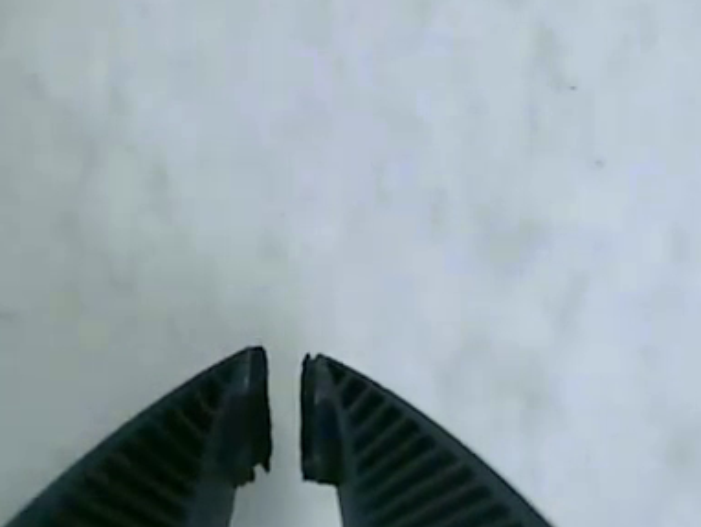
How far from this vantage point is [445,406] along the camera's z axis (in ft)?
0.458

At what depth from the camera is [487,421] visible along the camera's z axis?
0.140 m

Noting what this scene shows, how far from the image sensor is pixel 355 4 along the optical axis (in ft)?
0.474

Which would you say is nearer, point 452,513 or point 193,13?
point 452,513

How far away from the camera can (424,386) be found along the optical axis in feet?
0.459

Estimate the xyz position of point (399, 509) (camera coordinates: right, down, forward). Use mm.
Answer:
(6, 29, 97)

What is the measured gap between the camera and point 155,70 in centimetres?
14.2

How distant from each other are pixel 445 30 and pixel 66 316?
0.267 feet

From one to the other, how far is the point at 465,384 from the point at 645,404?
0.031m

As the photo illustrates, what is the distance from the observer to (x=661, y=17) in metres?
0.147

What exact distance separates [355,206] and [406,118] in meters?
0.018

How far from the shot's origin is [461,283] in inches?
5.55

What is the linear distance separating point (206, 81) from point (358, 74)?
0.086 feet

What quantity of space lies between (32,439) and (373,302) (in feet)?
0.200

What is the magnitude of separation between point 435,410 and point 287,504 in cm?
2.9

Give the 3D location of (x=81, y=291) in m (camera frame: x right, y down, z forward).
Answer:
(-0.045, 0.005, 0.138)

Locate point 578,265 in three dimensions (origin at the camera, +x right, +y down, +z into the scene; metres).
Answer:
(0.039, 0.000, 0.142)

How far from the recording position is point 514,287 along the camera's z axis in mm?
141

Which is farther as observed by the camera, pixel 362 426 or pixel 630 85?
pixel 630 85

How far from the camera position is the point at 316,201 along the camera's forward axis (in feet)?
0.462
